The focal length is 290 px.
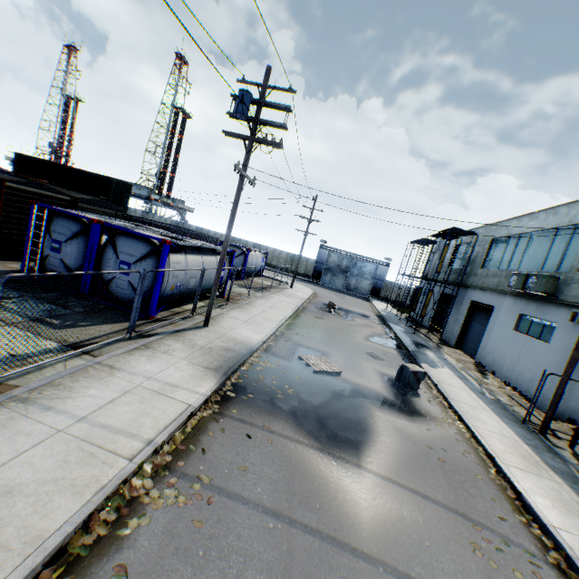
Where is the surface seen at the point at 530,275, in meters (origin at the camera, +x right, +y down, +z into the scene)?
(12.33, -0.72, 14.87)

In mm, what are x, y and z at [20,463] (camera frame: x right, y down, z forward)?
(-3802, 2461, 4086)

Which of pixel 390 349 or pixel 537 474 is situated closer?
pixel 537 474

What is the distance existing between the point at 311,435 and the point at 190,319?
7315mm

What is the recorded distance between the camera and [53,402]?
5.39 meters

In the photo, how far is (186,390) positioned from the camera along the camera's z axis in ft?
22.8

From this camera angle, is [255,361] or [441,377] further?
[441,377]

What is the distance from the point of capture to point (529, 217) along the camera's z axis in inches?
698

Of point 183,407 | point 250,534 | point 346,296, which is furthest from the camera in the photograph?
point 346,296

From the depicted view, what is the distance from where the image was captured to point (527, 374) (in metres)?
14.2

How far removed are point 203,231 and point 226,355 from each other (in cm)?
4550

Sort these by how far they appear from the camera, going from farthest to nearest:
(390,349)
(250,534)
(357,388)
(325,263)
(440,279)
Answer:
(325,263) > (440,279) > (390,349) > (357,388) > (250,534)

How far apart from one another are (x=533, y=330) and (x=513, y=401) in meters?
4.21

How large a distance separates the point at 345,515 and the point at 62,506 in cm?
423

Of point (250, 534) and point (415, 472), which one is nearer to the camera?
point (250, 534)

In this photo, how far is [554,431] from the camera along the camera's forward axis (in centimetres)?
1104

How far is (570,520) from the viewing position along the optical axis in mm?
6199

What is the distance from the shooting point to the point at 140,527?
12.8ft

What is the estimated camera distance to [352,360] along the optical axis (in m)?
13.4

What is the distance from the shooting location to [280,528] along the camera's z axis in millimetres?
4431

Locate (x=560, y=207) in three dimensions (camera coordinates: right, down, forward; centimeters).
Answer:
(1423, -427, 1527)

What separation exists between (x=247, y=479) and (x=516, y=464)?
24.8ft

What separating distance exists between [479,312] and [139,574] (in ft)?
77.7
